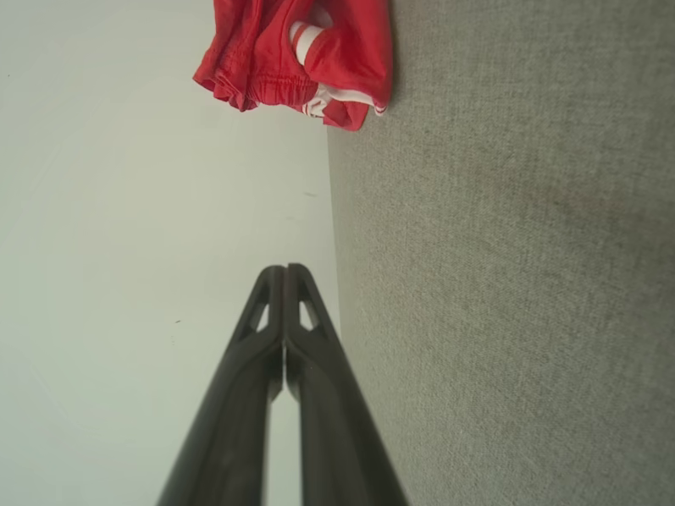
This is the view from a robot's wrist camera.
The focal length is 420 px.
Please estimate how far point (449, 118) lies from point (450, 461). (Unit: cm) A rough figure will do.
I'd say 16 centimetres.
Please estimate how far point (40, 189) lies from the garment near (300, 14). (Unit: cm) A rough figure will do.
I'd say 47 centimetres.
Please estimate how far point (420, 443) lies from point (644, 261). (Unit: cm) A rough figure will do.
I'd say 18 centimetres.
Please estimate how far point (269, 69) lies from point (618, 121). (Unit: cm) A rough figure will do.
I'd say 16 centimetres.
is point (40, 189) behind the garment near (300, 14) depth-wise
Yes.
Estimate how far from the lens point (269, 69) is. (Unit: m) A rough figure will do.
About 0.20 metres from the camera.
